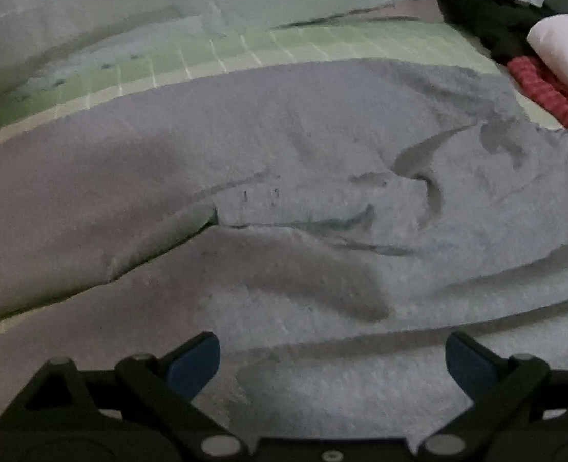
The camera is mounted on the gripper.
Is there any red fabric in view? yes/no Yes, there's some red fabric near the top right corner.
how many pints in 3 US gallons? 24 US pints
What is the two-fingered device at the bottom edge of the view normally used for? It's normally used for gripping and picking up objects.
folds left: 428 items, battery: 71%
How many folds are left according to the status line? There are 428 items left to fold.
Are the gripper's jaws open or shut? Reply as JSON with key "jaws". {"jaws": "open"}
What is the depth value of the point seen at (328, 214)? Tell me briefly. About 9.3 inches.
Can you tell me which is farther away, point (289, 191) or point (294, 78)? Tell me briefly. Point (294, 78) is further away.
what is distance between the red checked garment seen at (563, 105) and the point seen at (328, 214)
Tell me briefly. roughly 13.5 inches
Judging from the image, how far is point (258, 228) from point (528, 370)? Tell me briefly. My estimate is 6.9 inches.
